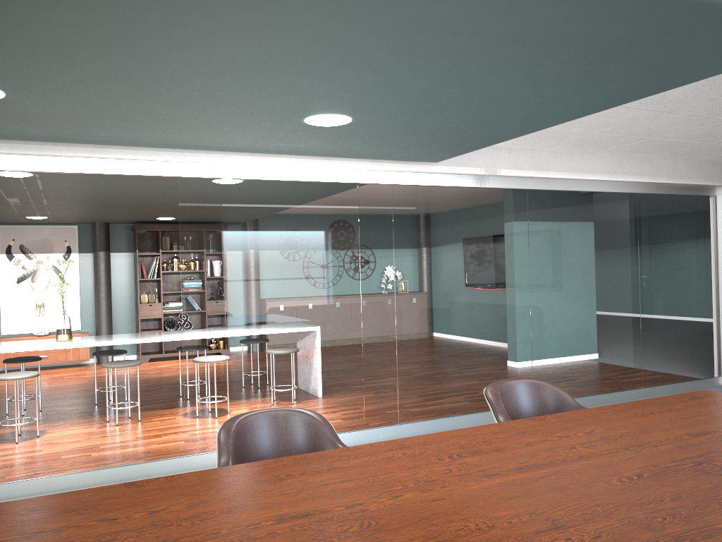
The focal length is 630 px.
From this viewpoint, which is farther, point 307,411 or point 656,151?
point 656,151

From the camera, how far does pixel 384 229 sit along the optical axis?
4.62 meters

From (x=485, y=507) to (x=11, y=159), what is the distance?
336 cm

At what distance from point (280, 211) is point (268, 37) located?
2252 mm

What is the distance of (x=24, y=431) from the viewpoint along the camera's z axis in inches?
203

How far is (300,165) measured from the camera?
4.25 metres

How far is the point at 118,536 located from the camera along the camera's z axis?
1321 mm

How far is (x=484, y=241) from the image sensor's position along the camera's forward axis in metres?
5.00

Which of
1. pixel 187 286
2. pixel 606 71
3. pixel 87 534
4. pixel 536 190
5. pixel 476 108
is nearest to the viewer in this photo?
pixel 87 534

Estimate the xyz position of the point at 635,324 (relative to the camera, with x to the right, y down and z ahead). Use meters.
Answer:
(2.50, 0.49, 5.70)

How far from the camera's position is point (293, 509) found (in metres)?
1.44

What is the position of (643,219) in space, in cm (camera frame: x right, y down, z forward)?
(260, -48, 576)

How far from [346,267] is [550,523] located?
3.25 m

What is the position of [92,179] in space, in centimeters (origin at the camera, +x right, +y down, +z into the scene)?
(-215, -73, 501)

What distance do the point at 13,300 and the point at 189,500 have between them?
332 inches

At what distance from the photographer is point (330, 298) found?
174 inches

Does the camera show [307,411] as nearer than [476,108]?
Yes

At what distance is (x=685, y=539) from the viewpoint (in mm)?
1227

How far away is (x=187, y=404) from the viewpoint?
13.2ft

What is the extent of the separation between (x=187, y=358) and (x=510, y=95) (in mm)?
2533

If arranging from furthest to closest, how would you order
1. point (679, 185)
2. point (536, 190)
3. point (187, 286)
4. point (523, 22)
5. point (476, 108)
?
point (679, 185), point (536, 190), point (187, 286), point (476, 108), point (523, 22)

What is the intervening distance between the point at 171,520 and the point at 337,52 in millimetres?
1619
